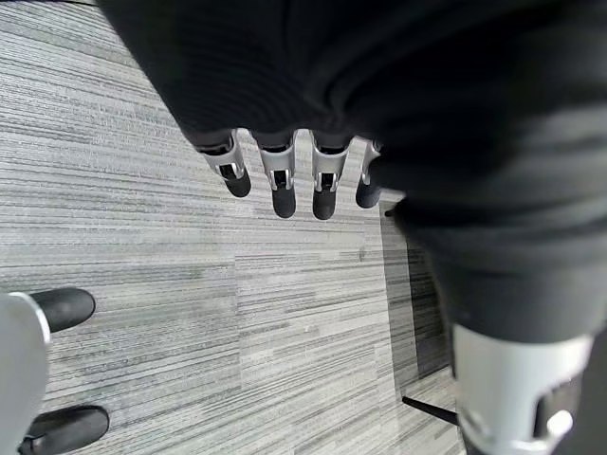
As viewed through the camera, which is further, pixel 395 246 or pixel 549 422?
pixel 395 246

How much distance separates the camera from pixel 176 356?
21.72 inches

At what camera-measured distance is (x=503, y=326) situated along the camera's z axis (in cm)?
6.0

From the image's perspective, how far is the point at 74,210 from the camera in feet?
1.556

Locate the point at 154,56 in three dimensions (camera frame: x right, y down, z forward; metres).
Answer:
(-0.032, -0.039, 0.061)

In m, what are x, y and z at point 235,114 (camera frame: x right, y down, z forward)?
(-0.018, -0.033, 0.074)

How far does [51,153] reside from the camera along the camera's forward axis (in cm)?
46.4

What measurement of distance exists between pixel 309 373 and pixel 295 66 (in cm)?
78.2

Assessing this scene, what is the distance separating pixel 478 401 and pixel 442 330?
1293 mm

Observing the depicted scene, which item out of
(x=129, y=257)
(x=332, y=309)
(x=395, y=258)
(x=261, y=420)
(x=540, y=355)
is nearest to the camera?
(x=540, y=355)

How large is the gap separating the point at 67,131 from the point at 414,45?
24.19 inches

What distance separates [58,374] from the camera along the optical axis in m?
0.448

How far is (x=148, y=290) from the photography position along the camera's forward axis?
0.529 meters

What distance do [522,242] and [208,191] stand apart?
2.031ft

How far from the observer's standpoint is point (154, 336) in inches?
20.86

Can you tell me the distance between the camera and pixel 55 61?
0.475 metres

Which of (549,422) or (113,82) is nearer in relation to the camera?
(549,422)

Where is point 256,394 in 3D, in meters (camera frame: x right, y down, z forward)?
(-0.114, 0.331, 0.651)

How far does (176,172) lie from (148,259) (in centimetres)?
17.6

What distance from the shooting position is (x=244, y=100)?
70mm

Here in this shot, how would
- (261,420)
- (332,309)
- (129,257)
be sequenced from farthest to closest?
1. (332,309)
2. (261,420)
3. (129,257)

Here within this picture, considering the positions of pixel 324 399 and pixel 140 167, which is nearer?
pixel 140 167

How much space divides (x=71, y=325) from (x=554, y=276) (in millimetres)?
586
